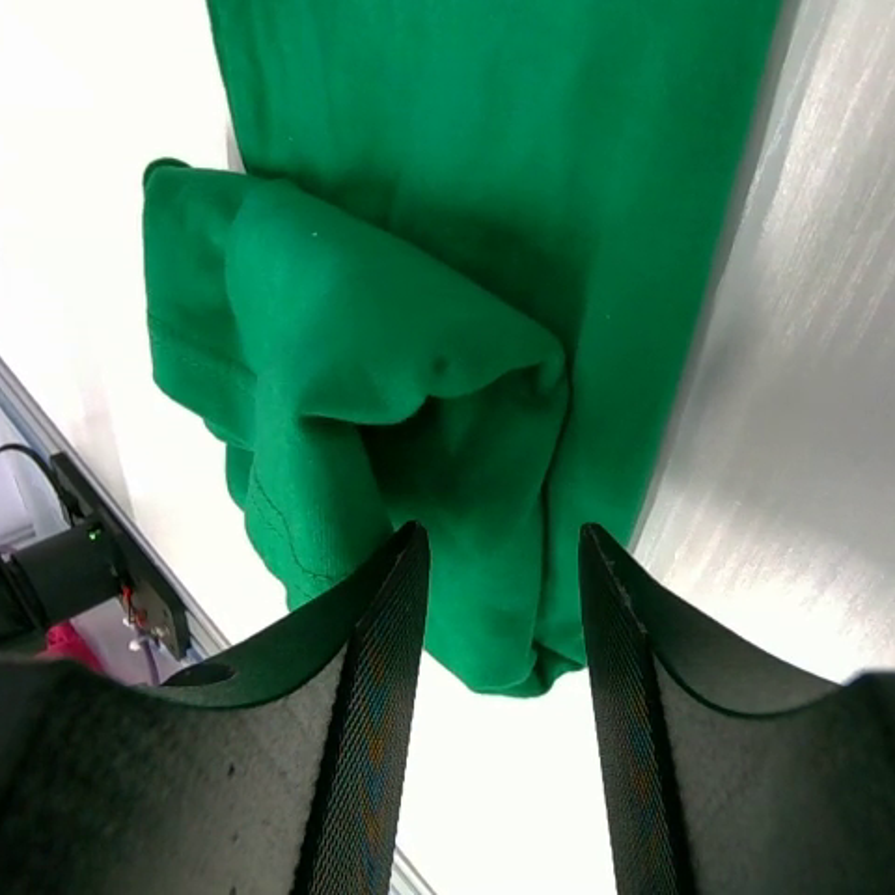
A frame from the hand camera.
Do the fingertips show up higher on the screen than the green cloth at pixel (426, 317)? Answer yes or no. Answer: No
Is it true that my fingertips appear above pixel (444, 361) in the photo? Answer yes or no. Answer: No
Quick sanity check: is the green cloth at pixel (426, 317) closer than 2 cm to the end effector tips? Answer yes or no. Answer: No
